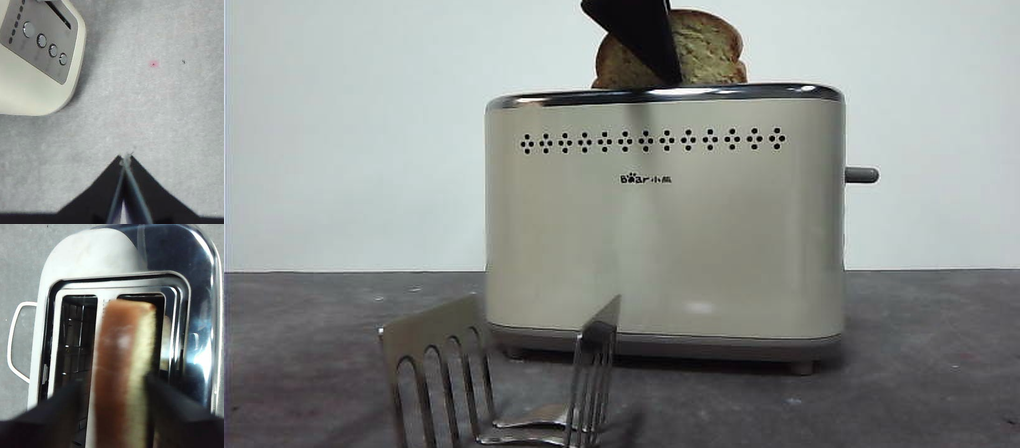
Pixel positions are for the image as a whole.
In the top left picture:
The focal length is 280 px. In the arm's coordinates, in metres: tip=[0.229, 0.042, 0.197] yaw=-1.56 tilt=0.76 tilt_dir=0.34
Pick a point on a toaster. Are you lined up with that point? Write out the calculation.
Toaster: pixel (1, 77)
Spot straight below the gripper: (177, 185)
Offset right in the image ≈ -0.131 m
Offset up in the image ≈ 0.083 m
Image right, in the arm's axes = (cos(yaw), sin(yaw)) = (cos(-1.56), sin(-1.56)) = (0.011, -1.000)
Image up, in the arm's axes = (-sin(yaw), cos(yaw)) = (1.000, 0.011)
Move = offset right × image right + offset up × image up = -0.131 × (0.011, -1.000) + 0.083 × (1.000, 0.011) = (0.082, 0.132) m
Goal = tip + move = (0.229, 0.042) + (0.082, 0.132) = (0.311, 0.174) m
Length of the move = √(0.082² + 0.132²) = 0.155 m
Lined up (within 0.02 m)? 0.155 ≥ 0.02, so no
